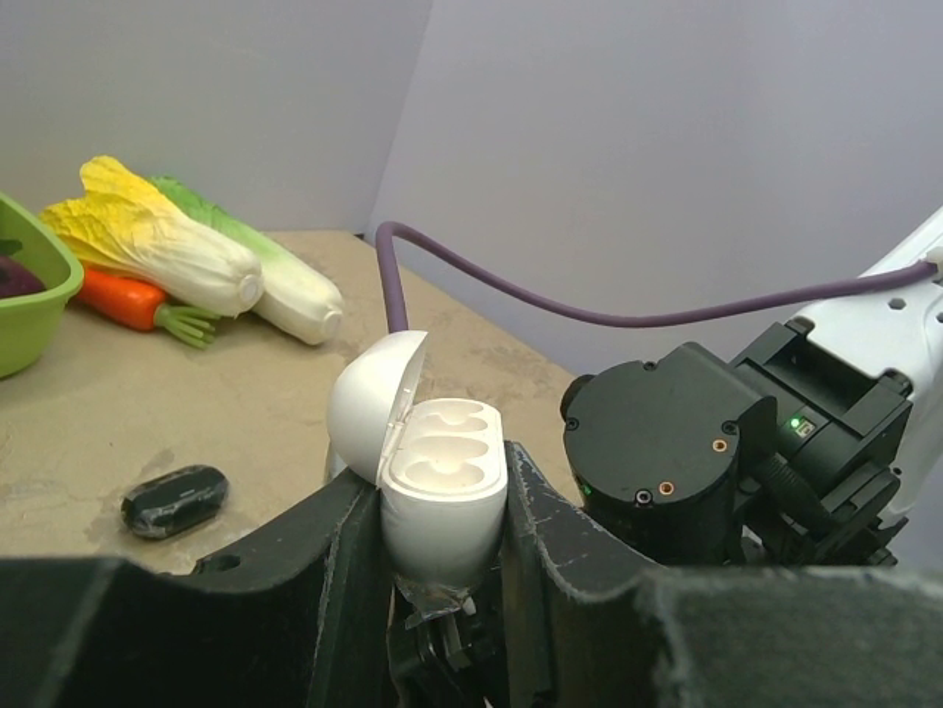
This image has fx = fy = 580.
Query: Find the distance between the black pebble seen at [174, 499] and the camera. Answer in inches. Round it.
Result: 14
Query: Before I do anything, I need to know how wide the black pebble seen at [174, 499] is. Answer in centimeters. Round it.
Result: 4
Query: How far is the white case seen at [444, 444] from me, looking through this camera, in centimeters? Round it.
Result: 12
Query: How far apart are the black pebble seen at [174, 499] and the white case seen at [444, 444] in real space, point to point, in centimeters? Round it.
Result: 31
